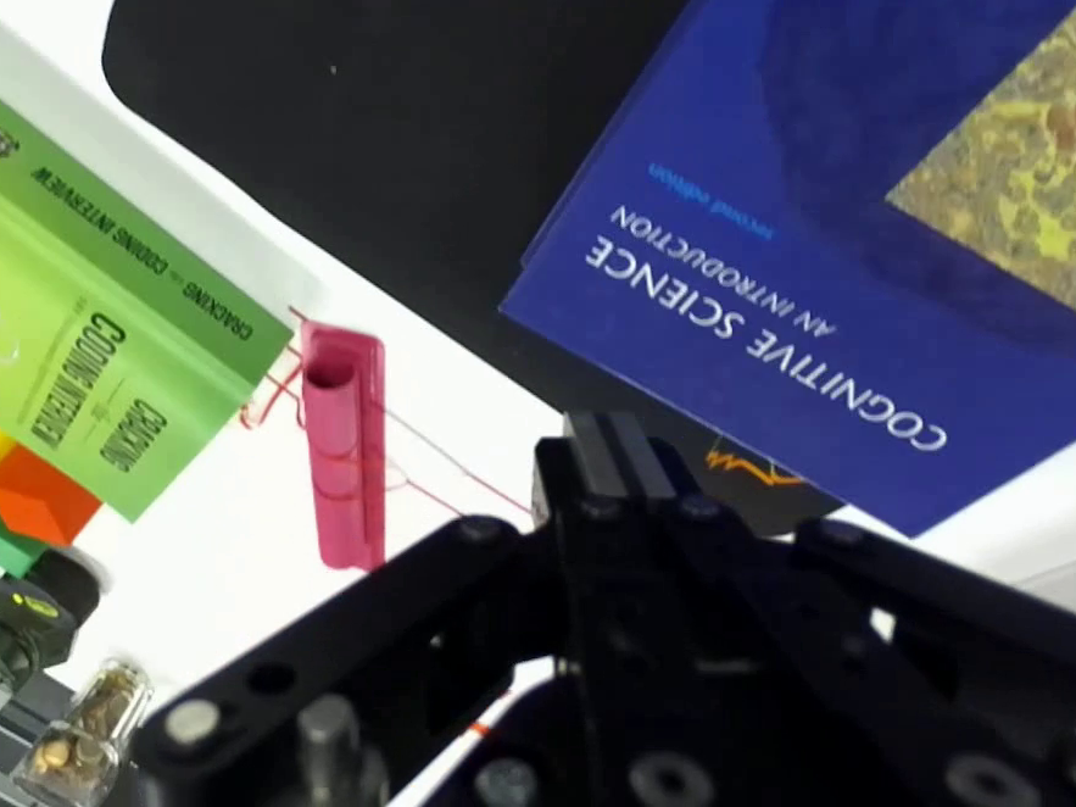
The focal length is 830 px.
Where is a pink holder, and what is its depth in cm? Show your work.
Location: (345, 452)
Endpoints: (308, 446), (384, 445)
Apparent size = sqrt((384 - 308)^2 + (446 - 445)^2) = 76 px
Real size ≈ 4.1 cm
Distance from the camera = focal length * real size / apparent size = 830 * 4.1 / 76 = 44.8 cm
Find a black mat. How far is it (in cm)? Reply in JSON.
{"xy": [400, 88], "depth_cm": 30.5}
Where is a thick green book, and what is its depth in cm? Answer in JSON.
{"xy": [11, 245], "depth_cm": 36.7}
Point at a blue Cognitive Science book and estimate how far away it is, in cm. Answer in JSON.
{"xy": [826, 233], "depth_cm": 24.9}
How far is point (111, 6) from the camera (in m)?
0.327
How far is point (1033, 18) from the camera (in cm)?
19.9
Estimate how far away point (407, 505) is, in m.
0.474
